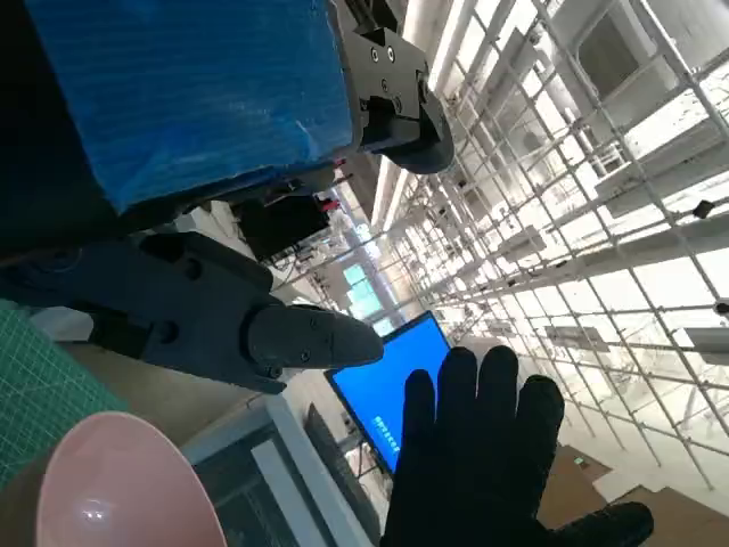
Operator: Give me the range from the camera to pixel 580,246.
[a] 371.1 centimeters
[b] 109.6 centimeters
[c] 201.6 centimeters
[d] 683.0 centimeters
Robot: [a] 371.1 centimeters
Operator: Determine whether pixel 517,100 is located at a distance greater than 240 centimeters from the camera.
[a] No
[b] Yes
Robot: [b] Yes
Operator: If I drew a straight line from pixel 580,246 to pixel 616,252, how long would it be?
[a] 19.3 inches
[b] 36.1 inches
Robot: [a] 19.3 inches
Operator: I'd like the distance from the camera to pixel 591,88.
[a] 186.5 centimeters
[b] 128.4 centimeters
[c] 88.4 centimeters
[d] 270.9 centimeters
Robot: [d] 270.9 centimeters
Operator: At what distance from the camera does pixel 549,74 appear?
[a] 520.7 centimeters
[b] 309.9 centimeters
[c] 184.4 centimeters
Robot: [b] 309.9 centimeters
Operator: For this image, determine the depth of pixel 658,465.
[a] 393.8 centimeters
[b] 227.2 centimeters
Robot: [a] 393.8 centimeters
